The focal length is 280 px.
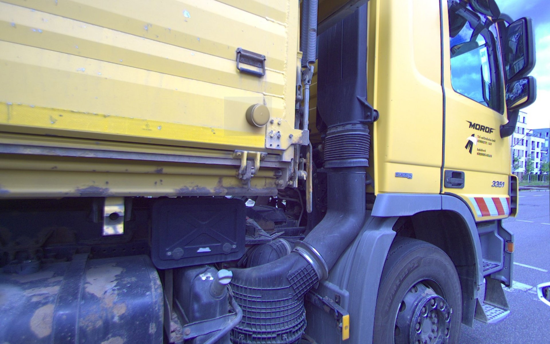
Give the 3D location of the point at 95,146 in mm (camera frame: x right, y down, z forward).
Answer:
(-745, -110, 1158)

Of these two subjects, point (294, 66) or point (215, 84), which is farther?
point (294, 66)

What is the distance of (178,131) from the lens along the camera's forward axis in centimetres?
135

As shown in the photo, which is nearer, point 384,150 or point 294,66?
point 294,66

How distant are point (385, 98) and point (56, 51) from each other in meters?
1.47

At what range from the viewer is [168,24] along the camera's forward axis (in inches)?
39.6

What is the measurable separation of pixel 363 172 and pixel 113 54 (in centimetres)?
144

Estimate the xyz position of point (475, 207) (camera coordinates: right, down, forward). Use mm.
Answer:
(1556, 255, 2214)

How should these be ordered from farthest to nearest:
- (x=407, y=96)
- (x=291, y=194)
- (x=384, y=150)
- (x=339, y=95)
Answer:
(x=291, y=194) → (x=339, y=95) → (x=407, y=96) → (x=384, y=150)

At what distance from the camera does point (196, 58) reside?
1105 millimetres

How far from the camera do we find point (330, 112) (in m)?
1.76

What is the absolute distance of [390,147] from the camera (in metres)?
1.44

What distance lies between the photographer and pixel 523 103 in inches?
84.0

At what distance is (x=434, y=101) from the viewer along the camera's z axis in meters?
1.77

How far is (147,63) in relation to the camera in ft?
4.16

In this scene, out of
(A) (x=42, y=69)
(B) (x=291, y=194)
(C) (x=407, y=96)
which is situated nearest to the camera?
(A) (x=42, y=69)

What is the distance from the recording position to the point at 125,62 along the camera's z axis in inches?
47.7

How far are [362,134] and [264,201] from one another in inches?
65.6

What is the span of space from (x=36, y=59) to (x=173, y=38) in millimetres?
495

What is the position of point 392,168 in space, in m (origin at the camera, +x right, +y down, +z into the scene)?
(0.67, -0.03, 1.63)

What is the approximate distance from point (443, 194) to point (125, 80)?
1.93 metres

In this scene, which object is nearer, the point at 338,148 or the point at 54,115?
the point at 54,115

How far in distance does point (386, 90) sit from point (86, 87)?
4.94 ft
